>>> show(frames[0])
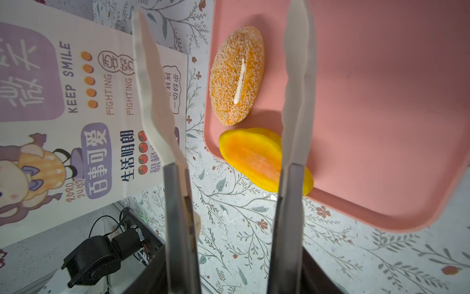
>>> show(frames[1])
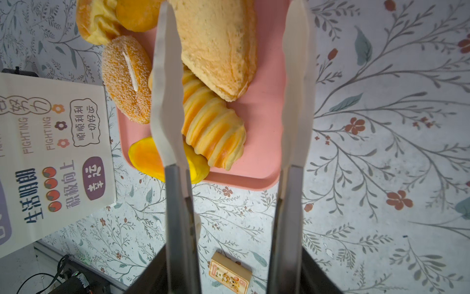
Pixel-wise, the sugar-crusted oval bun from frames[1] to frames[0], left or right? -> Right
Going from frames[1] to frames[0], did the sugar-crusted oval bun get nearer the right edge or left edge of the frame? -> Right edge
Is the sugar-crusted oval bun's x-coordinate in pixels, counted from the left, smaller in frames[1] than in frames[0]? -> Yes
